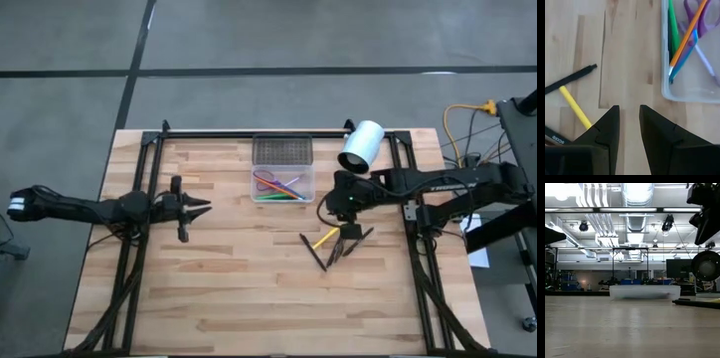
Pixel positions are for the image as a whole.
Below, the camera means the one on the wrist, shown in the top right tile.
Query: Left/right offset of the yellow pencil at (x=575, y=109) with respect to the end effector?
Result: The arm's lateral step to align the jaws with the yellow pencil at (x=575, y=109) is 0.073m to the left.
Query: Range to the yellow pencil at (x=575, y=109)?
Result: The distance between the lens and the yellow pencil at (x=575, y=109) is 0.232m.
